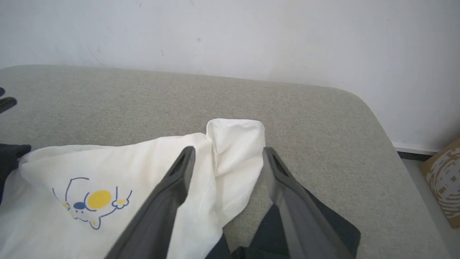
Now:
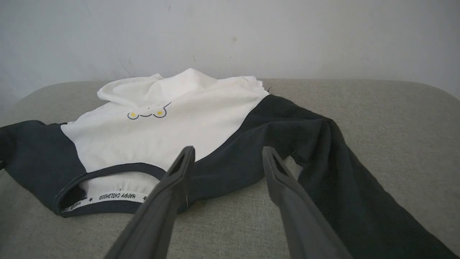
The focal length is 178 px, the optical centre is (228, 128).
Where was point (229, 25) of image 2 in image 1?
[193, 27]
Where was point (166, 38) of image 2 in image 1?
[135, 31]
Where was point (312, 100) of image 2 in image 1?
[252, 96]
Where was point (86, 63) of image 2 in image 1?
[52, 47]
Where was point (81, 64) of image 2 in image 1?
[46, 48]
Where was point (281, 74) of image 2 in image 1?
[239, 74]
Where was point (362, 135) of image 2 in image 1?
[280, 124]
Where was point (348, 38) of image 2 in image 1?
[290, 49]
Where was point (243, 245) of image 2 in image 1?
hidden
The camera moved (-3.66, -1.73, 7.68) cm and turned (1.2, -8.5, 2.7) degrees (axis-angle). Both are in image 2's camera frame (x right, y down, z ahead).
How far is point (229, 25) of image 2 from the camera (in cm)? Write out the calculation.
Same point in image 1: (193, 27)
Lens distortion: small
With the camera's turn undone = (193, 27) rotated by (-1.2, 8.5, -2.7) degrees = (216, 35)
Shift in x = 216 - 229 = -13 px
Pixels from centre = 216 - 228 = -12 px
Depth = (focal length · move right - pixels from centre · move ahead) / shift = (178 · (-3.66) - (-12) · 7.68) / (-13) = (-651.48 - (-92.16)) / (-13) = -559.32 / (-13) = 43.0 cm
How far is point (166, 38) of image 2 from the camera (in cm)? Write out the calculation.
Same point in image 1: (135, 31)
Lens distortion: small
With the camera's turn undone = (135, 31) rotated by (-1.2, 8.5, -2.7) degrees = (163, 45)
Shift in y = 45 - 38 = 7 px, too small to triangulate
Depth ≈ 48.6 cm
